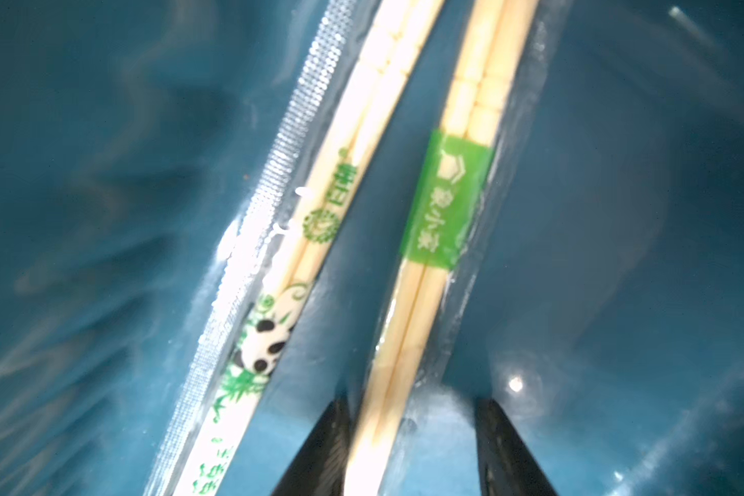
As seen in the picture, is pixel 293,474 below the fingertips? Yes.
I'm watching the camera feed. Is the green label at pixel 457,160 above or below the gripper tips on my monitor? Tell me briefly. The green label at pixel 457,160 appears above the gripper tips in the picture.
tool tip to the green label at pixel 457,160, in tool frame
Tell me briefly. It needs 0.009 meters right, 0.066 meters up and 0.006 meters forward.
